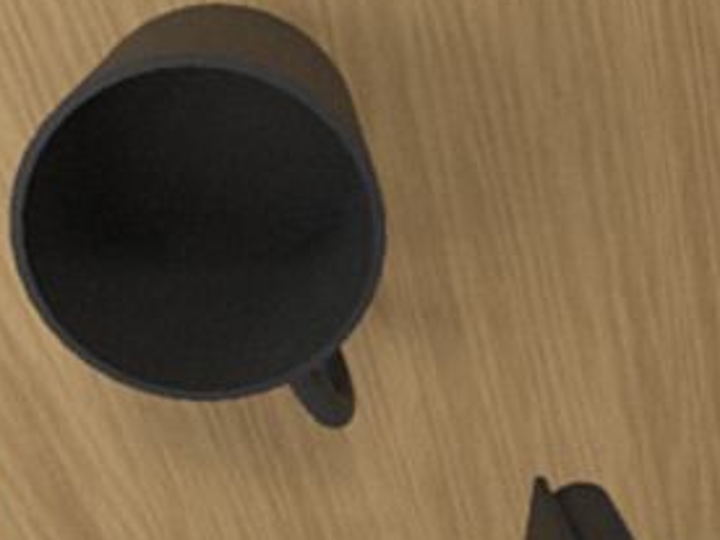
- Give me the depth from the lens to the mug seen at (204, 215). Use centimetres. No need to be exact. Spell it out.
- twenty-eight centimetres
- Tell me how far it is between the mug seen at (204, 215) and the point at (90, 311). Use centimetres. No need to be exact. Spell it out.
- seven centimetres
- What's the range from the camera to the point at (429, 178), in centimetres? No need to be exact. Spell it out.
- twenty-nine centimetres
